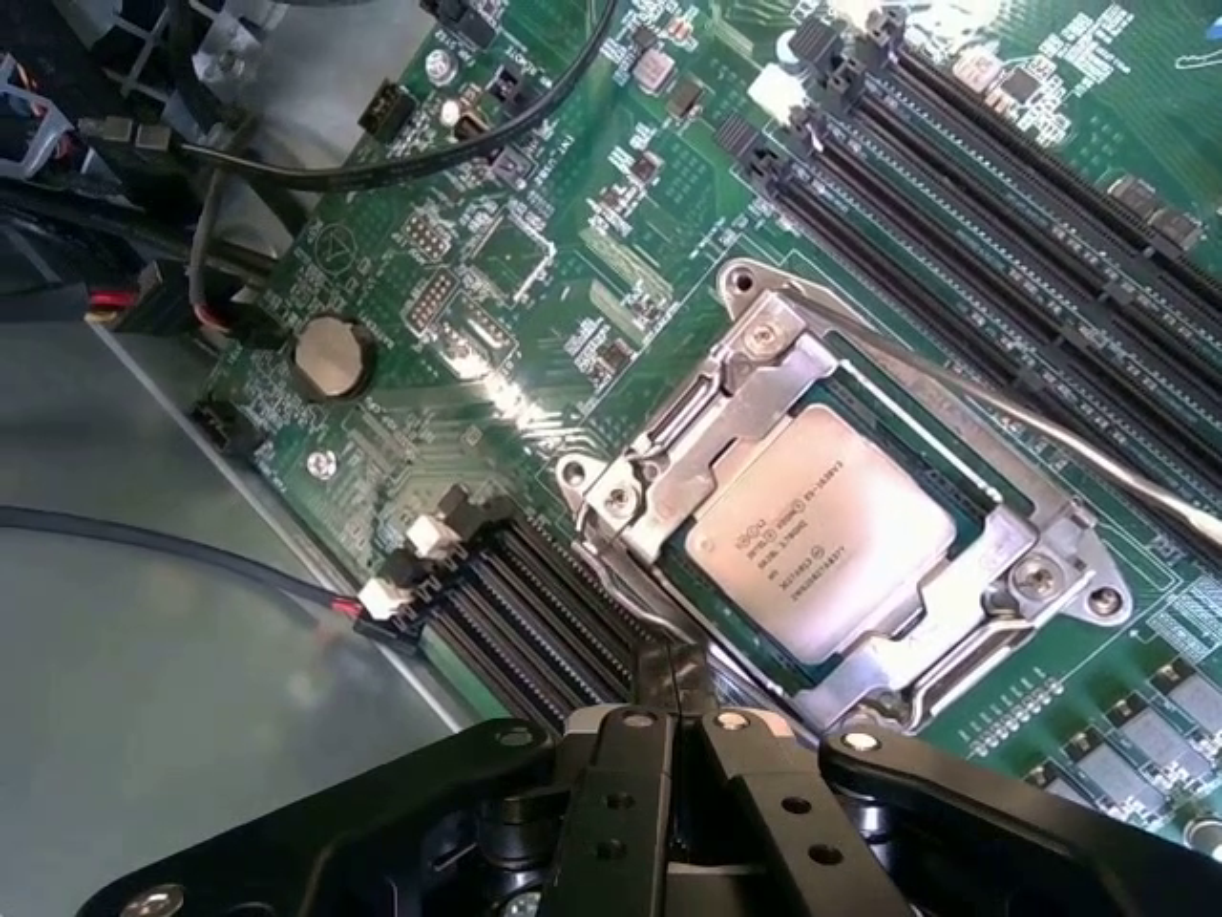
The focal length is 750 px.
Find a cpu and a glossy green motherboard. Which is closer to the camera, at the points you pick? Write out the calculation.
Cpu: pixel (820, 560), depth ≈ 15.0 cm
Glossy green motherboard: pixel (554, 249), depth ≈ 17.0 cm
Depths: 15.0 < 17.0
Closer: cpu
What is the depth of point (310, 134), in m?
0.20
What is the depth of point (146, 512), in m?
0.17
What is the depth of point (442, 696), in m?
0.18
